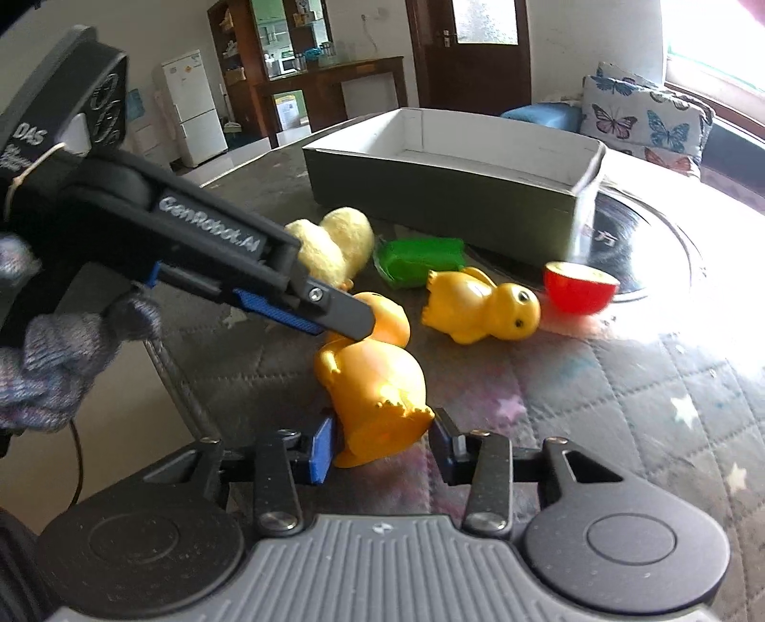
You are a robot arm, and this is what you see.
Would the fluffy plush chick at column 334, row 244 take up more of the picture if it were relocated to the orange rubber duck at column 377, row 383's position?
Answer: yes
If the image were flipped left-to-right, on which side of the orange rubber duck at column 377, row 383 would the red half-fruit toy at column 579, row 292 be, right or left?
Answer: left
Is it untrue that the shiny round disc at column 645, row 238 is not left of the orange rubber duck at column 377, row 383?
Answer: no
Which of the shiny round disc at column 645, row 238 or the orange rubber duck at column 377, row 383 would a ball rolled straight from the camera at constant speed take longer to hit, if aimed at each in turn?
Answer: the shiny round disc
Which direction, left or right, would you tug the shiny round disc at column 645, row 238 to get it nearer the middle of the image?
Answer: left
